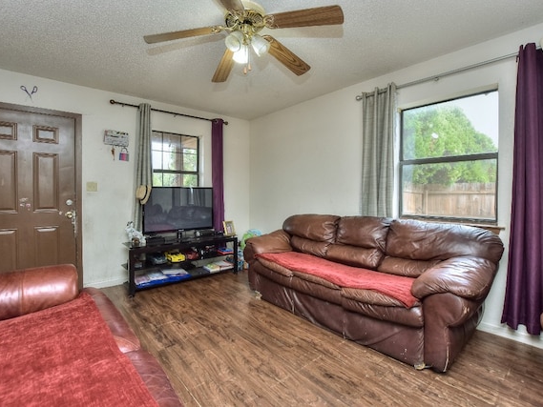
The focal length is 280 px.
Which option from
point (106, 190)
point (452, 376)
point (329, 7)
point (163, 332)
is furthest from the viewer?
point (106, 190)

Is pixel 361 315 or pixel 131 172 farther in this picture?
pixel 131 172

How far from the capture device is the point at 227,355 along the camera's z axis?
206 cm

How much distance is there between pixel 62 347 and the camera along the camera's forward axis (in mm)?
1192

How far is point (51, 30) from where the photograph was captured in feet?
7.28

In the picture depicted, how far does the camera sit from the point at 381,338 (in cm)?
208

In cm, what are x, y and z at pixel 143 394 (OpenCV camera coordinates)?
(-41, 62, 91)

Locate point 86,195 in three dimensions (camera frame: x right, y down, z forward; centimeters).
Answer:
(-228, -9, 343)

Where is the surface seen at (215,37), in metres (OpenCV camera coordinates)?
(-0.47, -1.38, 2.33)

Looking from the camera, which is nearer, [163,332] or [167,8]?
[167,8]

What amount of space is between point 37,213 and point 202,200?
6.22 feet

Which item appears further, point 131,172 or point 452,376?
point 131,172

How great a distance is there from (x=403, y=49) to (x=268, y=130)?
2381 mm

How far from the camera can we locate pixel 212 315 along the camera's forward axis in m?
2.70

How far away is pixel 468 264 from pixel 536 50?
1.72 meters

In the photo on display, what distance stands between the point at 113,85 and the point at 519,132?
409 cm

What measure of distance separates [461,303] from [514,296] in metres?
0.85

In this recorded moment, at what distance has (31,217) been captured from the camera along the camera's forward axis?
10.2 ft

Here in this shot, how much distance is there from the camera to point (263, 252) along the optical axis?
3.17 metres

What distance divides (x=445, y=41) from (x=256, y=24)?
174cm

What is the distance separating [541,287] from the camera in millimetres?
2101

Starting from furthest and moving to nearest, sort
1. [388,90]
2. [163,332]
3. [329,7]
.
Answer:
1. [388,90]
2. [163,332]
3. [329,7]

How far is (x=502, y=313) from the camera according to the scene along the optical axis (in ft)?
7.53
